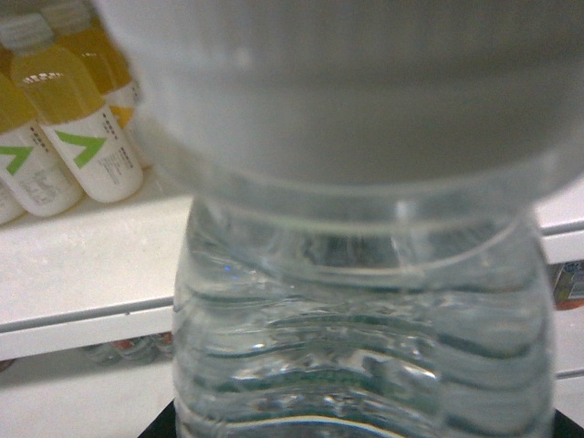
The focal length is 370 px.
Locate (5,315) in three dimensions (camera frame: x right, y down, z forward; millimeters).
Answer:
(-250, 76, 311)

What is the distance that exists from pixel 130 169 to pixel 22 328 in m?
0.184

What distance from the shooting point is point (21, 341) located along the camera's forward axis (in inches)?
12.18

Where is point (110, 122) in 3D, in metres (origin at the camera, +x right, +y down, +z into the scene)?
(-0.191, -0.106, 0.370)

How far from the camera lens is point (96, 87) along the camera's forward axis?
0.354m

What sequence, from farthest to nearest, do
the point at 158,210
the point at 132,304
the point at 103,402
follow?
the point at 103,402 → the point at 158,210 → the point at 132,304

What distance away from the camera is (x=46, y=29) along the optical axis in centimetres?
31.4

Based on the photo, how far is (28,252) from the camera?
0.373 meters

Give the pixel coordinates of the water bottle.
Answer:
(365,274)

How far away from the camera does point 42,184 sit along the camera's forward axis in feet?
1.260

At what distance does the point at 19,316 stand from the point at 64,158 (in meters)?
0.159

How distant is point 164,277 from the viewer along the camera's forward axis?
0.313m

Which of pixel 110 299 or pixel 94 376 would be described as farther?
pixel 94 376

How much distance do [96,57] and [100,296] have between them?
234 millimetres

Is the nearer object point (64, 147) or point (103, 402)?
point (64, 147)

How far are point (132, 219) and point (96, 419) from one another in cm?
35.7

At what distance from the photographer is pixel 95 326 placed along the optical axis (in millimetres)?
305

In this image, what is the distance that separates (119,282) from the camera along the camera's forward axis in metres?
0.319
